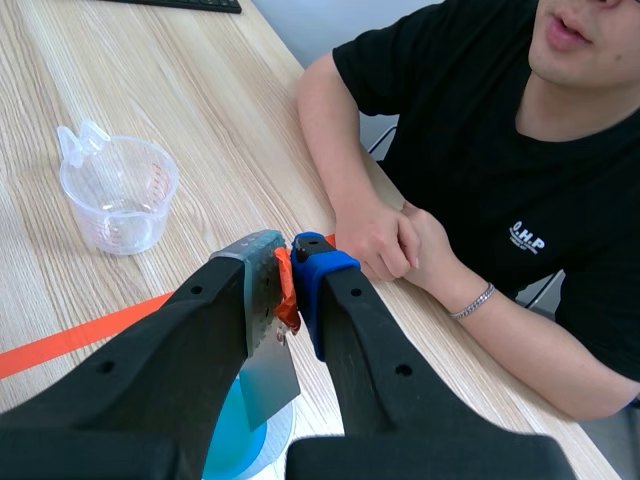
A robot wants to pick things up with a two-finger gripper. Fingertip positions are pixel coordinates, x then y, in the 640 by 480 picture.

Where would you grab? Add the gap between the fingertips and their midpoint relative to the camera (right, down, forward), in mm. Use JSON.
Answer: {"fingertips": [[39, 206], [103, 198]], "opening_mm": 49, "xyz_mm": [-223, -31, 341]}

